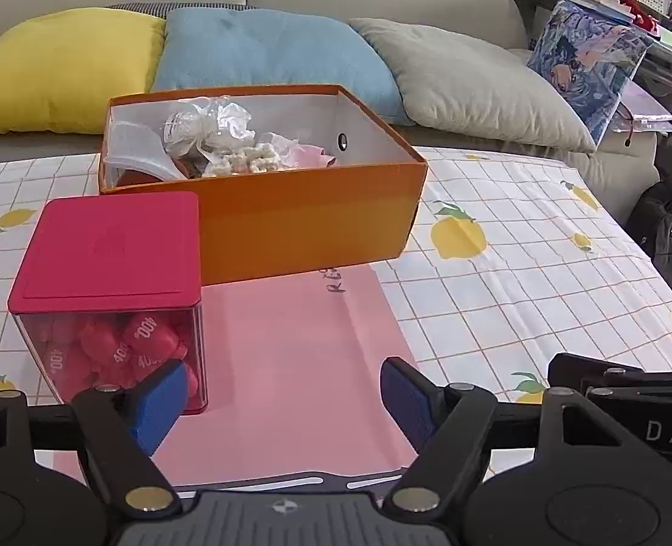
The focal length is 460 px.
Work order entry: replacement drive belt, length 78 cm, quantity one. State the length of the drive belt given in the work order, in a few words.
78 cm

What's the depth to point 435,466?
about 7.2 cm

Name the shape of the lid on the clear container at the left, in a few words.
Square with rounded corners

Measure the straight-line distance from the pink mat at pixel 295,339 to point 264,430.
about 8.9 cm

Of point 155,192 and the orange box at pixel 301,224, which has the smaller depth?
point 155,192

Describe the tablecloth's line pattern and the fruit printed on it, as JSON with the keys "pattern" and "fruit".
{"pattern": "grid", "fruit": "lemon"}

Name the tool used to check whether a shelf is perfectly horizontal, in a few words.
A spirit level

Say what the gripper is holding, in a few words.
Nothing

